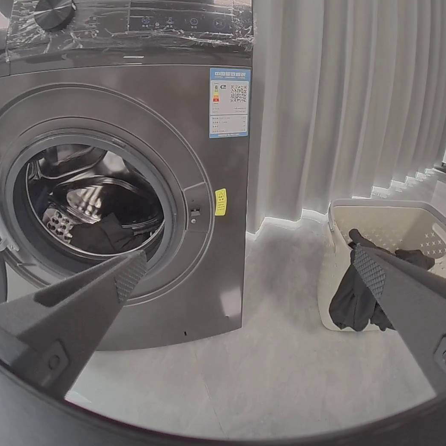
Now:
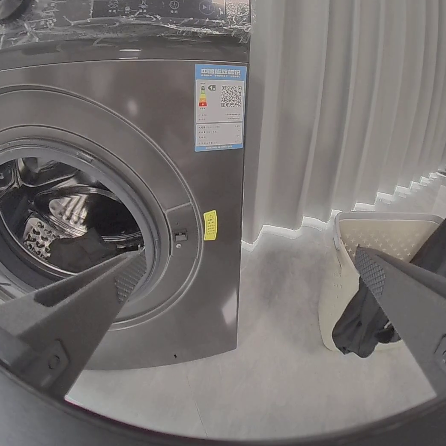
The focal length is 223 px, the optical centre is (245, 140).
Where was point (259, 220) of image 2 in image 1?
[261, 210]
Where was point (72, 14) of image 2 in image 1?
[112, 27]
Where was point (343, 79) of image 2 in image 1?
[338, 79]
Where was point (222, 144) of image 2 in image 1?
[231, 132]
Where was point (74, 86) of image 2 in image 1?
[113, 85]
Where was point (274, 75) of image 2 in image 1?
[273, 75]
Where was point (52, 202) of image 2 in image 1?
[69, 193]
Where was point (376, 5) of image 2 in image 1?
[369, 9]
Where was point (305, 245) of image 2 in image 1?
[304, 235]
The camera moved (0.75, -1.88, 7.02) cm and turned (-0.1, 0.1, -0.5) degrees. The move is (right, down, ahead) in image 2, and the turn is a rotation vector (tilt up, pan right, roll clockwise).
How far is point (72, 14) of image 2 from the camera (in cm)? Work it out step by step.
Same point in image 1: (112, 27)
Lens distortion: too large to triangulate
Estimated depth ≈ 18.2 cm
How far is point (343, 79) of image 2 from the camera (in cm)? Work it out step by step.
Same point in image 1: (338, 79)
Lens distortion: too large to triangulate
Estimated depth ≈ 89.6 cm
